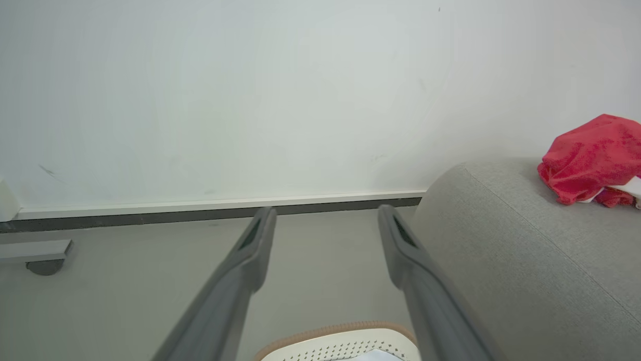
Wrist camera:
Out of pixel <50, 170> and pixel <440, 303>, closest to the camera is pixel <440, 303>.
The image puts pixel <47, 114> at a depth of 19.8 in.
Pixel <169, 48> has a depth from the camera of 19.8 in.
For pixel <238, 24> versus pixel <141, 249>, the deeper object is pixel <141, 249>.
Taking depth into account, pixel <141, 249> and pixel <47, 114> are 14.1 in apart.
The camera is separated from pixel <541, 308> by 14.6 in.
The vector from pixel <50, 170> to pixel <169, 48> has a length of 16.2 in.
